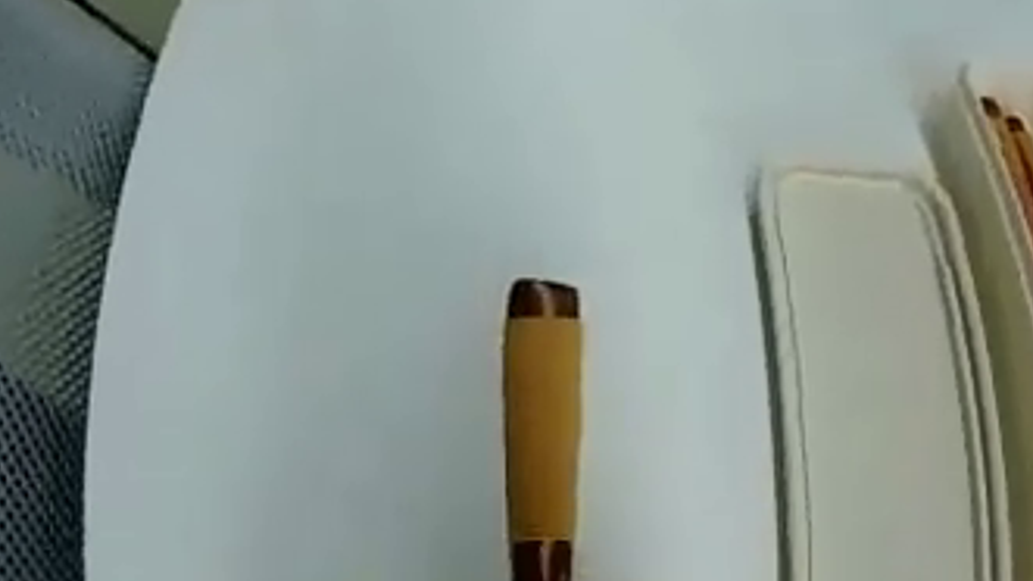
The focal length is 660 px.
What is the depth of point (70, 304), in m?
0.16
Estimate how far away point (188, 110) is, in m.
0.17
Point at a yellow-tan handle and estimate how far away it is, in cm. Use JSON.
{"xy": [544, 310], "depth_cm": 12.8}
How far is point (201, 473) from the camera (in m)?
0.14
